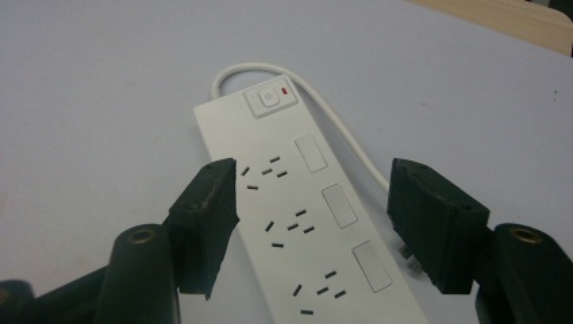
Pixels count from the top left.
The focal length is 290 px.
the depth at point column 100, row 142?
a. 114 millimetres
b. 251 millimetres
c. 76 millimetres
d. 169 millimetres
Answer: b. 251 millimetres
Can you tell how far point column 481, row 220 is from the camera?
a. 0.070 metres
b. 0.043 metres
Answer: a. 0.070 metres
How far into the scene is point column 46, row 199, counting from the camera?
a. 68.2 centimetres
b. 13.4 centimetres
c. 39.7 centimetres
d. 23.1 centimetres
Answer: d. 23.1 centimetres
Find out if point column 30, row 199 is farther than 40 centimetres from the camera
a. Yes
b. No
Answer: b. No
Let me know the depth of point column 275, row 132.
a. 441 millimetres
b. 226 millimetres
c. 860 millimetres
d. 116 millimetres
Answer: b. 226 millimetres
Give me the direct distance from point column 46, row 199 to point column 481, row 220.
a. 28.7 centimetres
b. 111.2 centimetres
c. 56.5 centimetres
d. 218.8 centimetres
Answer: a. 28.7 centimetres
